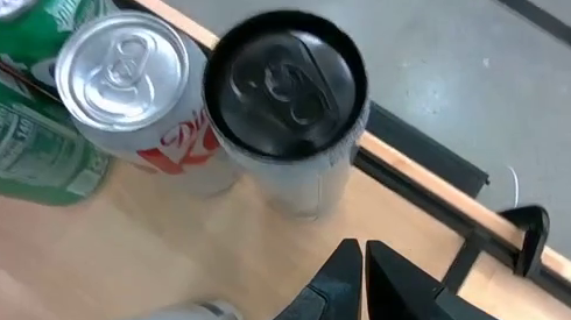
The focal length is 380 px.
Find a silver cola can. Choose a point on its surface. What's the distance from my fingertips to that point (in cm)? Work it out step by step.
Where the fingertips would meet: at (371, 260), depth ≈ 10.9 cm
Silver cola can: at (131, 63), depth ≈ 15.8 cm
Forward = object depth − fingertip depth = 15.8 − 10.9 = 4.9 cm
Right of the fingertips ≈ -9.6 cm
Down from the fingertips ≈ -7.4 cm
Straight-line distance = √(forward² + right² + down²) = √(4.9² + (-9.6)² + (-7.4)²) = 13.1 cm
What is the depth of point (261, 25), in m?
0.13
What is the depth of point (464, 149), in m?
1.32
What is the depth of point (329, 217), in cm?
27.1
